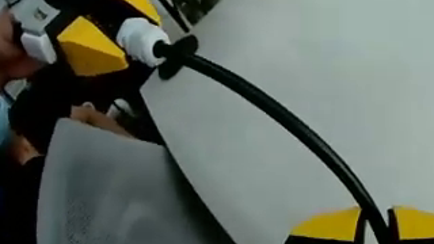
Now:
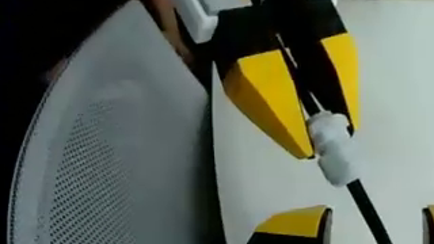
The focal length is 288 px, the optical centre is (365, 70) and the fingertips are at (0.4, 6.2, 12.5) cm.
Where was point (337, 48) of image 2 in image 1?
out of view
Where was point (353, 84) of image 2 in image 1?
[146, 1]
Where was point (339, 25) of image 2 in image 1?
out of view
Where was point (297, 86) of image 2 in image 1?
[100, 26]
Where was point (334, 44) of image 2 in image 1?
out of view
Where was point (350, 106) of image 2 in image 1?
[148, 12]
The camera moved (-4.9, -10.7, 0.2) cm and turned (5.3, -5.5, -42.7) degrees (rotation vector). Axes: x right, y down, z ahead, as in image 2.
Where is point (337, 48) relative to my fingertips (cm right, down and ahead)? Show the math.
Match in image 1: out of view, so can't triangulate
Depth ≈ 14.0 cm
Right of the camera = (x - centre x) * depth / focal length = (337 - 365) * 14.0 / 288 = -1.4 cm
Down from the camera = (y - centre y) * depth / focal length = (48 - 70) * 14.0 / 288 = -1.1 cm
Offset = (right, down, depth) - fingertips = (-1.4, -1.1, 14.0) - (0.4, 6.2, 12.5) = (-1.8, -7.3, 1.5) cm
Between the fingers? no
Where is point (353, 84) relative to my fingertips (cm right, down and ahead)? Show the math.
Match in image 1: (146, 1)
Lens distortion: too large to triangulate
Depth ≈ 13.8 cm
Right of the camera = (x - centre x) * depth / focal length = (353 - 365) * 13.8 / 288 = -0.6 cm
Down from the camera = (y - centre y) * depth / focal length = (84 - 70) * 13.8 / 288 = 0.7 cm
Offset = (right, down, depth) - fingertips = (-0.6, 0.7, 13.8) - (0.4, 6.2, 12.5) = (-1.0, -5.5, 1.3) cm
Between the fingers? no
